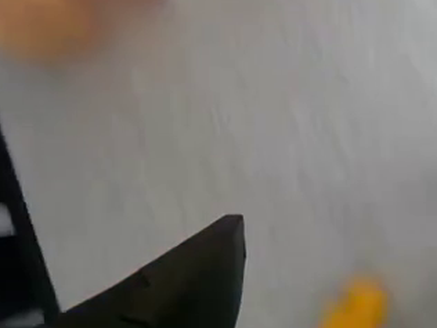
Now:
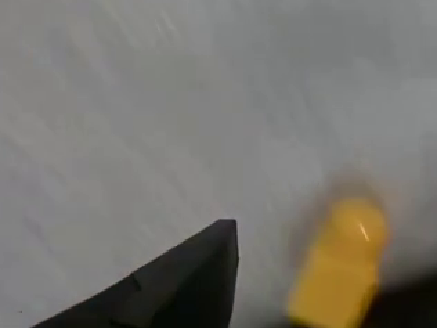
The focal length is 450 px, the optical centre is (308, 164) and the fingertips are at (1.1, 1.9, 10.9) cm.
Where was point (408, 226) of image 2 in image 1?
[408, 315]
